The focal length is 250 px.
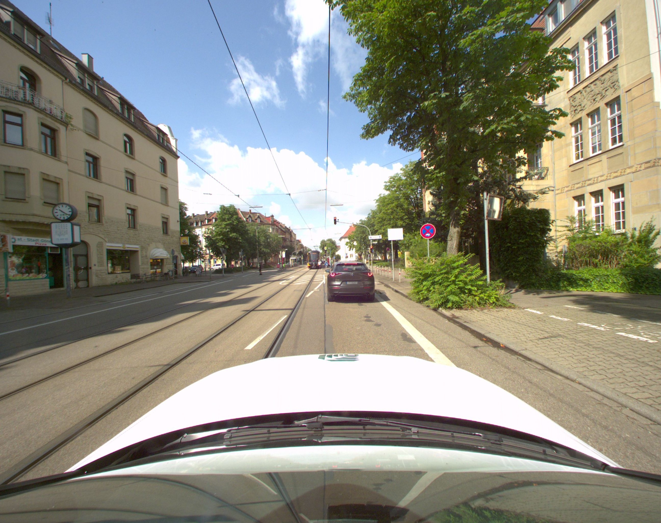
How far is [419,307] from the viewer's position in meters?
8.03

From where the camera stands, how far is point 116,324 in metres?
6.89

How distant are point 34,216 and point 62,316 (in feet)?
33.2

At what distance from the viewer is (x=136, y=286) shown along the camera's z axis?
20.6 m

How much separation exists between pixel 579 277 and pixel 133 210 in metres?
32.8

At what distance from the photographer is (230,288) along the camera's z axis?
16298 millimetres

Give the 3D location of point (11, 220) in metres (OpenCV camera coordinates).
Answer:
(-18.36, -2.19, 14.01)

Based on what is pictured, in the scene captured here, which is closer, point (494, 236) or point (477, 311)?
point (477, 311)

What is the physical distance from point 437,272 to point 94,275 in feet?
82.3

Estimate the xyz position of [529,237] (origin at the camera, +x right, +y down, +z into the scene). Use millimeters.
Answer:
(7331, -824, 9341)

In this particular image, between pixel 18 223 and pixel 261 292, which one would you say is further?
pixel 18 223

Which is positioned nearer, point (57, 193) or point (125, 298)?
point (125, 298)

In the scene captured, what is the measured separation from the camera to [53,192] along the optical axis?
52.2 ft

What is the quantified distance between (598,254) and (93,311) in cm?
2206

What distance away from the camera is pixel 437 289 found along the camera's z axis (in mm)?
7514

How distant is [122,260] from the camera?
28589 mm

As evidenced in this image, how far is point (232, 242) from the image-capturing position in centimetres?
4831

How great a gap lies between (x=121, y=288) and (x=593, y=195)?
3258 cm

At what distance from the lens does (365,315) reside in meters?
6.94

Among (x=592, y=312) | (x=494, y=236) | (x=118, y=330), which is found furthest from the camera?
(x=494, y=236)

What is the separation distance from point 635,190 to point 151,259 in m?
38.0

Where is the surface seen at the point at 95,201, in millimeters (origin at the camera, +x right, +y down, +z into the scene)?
(-19407, -4710, 20047)

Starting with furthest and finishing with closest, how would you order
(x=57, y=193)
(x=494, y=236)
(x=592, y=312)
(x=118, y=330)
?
(x=57, y=193)
(x=494, y=236)
(x=118, y=330)
(x=592, y=312)
